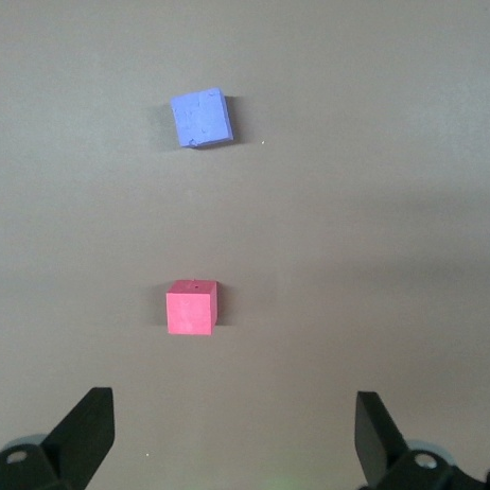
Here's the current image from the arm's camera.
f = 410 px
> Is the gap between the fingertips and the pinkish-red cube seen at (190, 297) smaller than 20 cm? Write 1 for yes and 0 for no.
0
